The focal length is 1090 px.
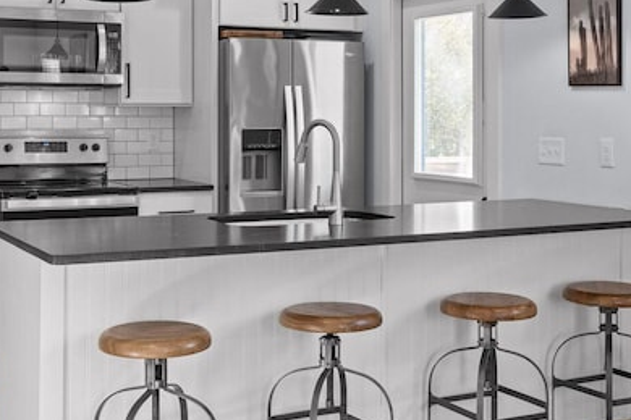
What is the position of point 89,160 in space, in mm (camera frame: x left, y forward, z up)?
(1334, 6392, 292)

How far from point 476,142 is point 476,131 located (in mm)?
58

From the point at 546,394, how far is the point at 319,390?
112 cm

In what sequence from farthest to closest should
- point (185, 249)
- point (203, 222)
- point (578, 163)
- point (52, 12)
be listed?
point (52, 12), point (578, 163), point (203, 222), point (185, 249)

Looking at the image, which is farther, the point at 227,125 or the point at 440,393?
the point at 227,125

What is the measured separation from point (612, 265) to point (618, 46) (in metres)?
0.93

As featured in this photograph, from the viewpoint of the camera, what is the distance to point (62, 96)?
6341 millimetres

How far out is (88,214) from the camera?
5.76 m

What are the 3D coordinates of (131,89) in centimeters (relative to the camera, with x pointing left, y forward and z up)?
(105, 617, 69)

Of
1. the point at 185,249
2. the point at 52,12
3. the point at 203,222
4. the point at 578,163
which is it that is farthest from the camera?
the point at 52,12

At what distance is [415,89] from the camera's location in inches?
240

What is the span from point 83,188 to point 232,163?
0.83 m

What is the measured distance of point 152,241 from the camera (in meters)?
3.50

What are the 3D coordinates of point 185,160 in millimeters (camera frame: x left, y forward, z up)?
(786, 6547, 298)

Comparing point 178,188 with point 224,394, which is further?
point 178,188

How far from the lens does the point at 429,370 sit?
4.16 m

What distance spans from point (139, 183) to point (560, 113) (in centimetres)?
252

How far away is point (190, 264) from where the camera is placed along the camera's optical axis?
3659 mm

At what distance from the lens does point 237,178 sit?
605cm

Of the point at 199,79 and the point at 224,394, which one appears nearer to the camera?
the point at 224,394

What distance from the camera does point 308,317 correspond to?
351 centimetres

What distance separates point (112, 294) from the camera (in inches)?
139

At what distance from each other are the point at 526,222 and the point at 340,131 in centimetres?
220
